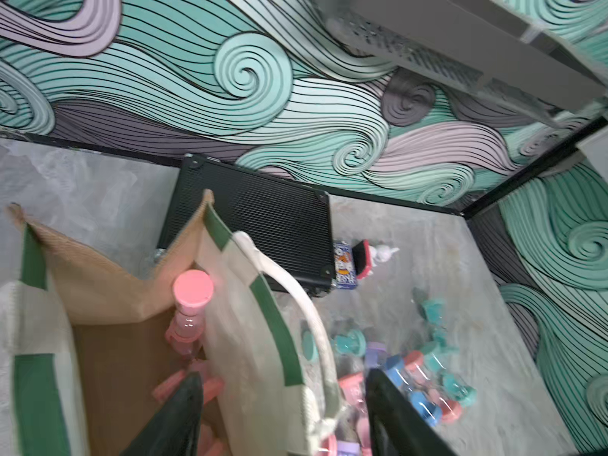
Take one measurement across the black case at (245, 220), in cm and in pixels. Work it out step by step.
Real size ≈ 29.1 cm
Edge pixels: (172, 198), (332, 247)
Size in the image = √((332 − 172)² + (247 − 198)²) = 167 px
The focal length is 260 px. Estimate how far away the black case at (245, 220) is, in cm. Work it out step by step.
Depth = focal length × real size ÷ size in the image = 260 × 29.1 ÷ 167 = 45.3 cm
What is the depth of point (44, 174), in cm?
42.2
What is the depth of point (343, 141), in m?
0.57
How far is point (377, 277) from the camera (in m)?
0.56
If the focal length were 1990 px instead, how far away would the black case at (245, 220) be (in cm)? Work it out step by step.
Depth = focal length × real size ÷ size in the image = 1990 × 29.1 ÷ 167 = 346.8 cm
